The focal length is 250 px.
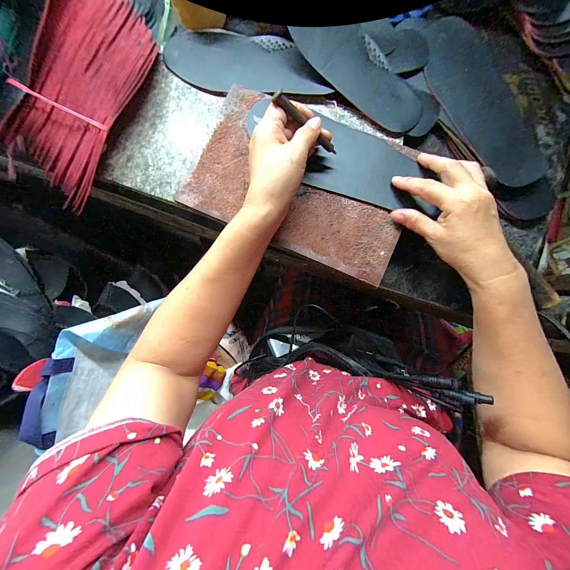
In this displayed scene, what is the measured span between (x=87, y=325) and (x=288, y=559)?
42.8 cm

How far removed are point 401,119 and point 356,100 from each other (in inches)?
2.62

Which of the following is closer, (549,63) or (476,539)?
(476,539)

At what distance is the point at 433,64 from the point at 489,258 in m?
0.300

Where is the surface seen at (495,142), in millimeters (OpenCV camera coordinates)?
(273, -185, 323)

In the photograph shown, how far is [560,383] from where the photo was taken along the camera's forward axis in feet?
0.814

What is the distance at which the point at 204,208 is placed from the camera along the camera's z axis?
316 mm

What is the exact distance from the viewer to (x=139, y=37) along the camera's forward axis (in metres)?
0.337

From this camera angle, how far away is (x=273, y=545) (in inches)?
5.19

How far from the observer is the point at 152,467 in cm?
17.5

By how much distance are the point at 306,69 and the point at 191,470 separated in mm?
465

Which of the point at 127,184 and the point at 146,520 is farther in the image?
the point at 127,184

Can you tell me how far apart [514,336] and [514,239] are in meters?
0.159

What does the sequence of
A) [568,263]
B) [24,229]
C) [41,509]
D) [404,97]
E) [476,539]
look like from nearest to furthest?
[41,509]
[476,539]
[404,97]
[24,229]
[568,263]

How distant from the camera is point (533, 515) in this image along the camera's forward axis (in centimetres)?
19.0

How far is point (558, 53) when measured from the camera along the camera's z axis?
1.134 feet

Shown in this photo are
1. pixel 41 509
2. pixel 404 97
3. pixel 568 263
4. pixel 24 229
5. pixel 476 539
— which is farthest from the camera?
pixel 568 263

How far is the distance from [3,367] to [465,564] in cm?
66.0

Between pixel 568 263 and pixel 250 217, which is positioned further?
pixel 568 263

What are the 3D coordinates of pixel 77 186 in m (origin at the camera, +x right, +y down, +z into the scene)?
(-0.265, -0.126, 0.319)

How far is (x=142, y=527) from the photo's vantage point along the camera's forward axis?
144mm

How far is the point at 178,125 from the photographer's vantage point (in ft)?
1.166

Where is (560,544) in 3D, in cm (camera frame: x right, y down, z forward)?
(18.9, 17.8, 17.1)
